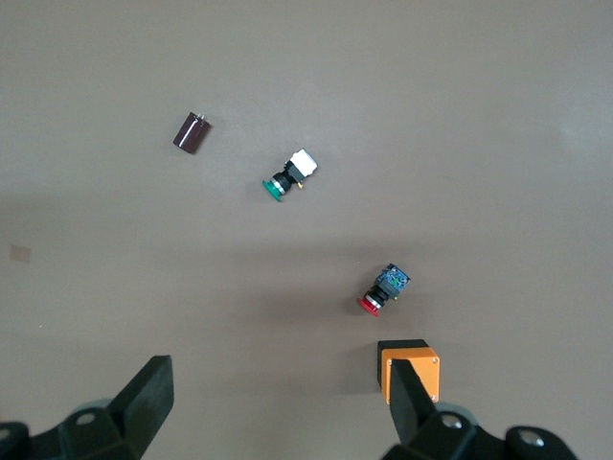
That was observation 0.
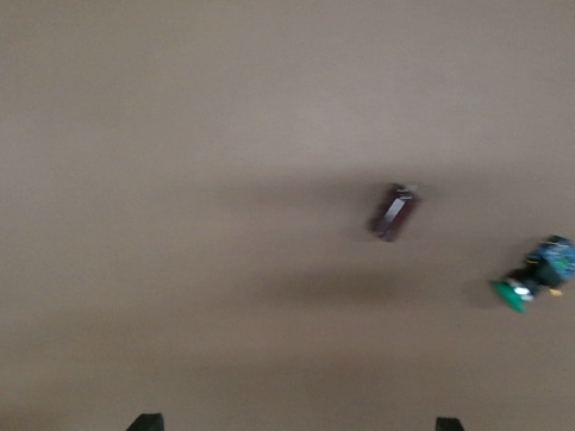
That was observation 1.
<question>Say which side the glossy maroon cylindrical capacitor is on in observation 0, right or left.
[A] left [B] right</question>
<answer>A</answer>
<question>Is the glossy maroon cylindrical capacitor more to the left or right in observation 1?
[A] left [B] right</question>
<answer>B</answer>
